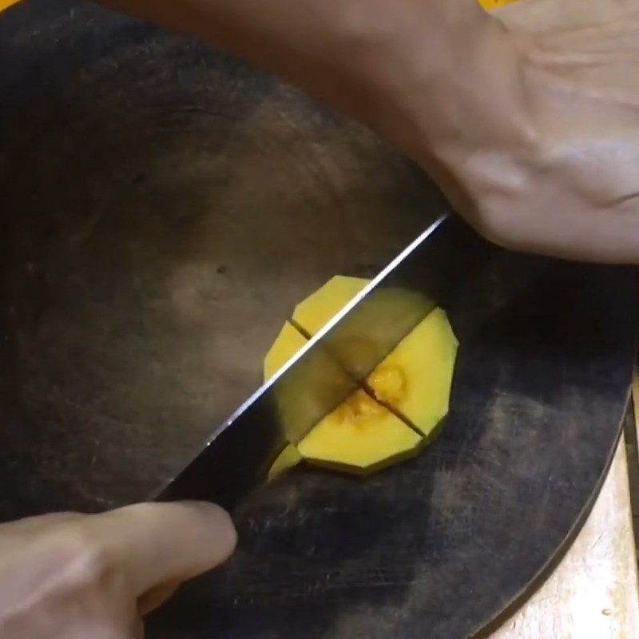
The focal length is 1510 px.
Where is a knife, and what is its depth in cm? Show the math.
Position in the image: (327, 367)
Edge pixels: (155, 499), (469, 231)
Size in pixels = √((469 − 155)² + (499 − 231)²) = 413 px
True size ≈ 18.0 cm
Distance = focal length × true size ÷ size in pixels = 1510 × 18.0 ÷ 413 = 65.8 cm
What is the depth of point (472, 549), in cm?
65.3
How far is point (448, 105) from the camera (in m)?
0.614
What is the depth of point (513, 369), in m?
0.686
